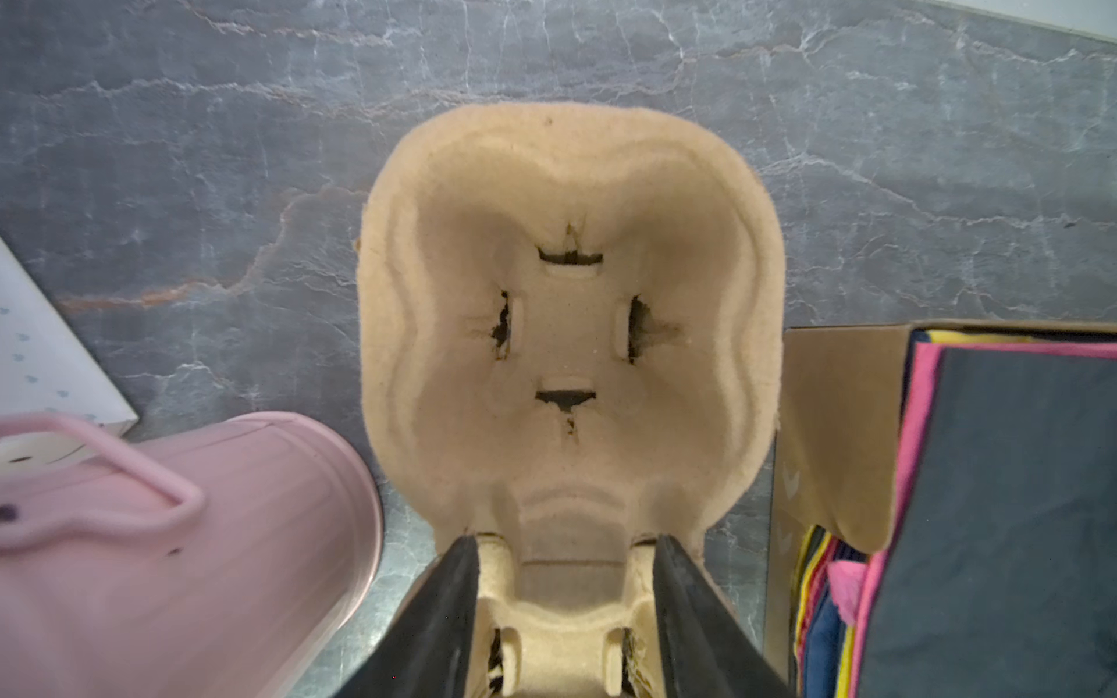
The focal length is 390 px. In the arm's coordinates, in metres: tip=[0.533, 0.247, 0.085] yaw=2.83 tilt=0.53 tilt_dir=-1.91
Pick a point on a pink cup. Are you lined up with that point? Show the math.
Pink cup: pixel (192, 554)
Going straight down, the gripper lands at: (560, 480)
Error right in the image ≈ -0.086 m
Error up in the image ≈ 0.003 m
Image right, in the arm's axes = (cos(yaw), sin(yaw)) = (cos(2.83), sin(2.83)) = (-0.952, 0.307)
Image up, in the arm's axes = (-sin(yaw), cos(yaw)) = (-0.307, -0.952)
Move = error right × image right + error up × image up = -0.086 × (-0.952, 0.307) + 0.003 × (-0.307, -0.952) = (0.081, -0.029) m
New position = tip + move = (0.533, 0.247) + (0.081, -0.029) = (0.614, 0.218) m
Length of the move = √(0.081² + (-0.029)²) = 0.086 m
Lined up (within 0.02 m)? 0.086 ≥ 0.02, so no
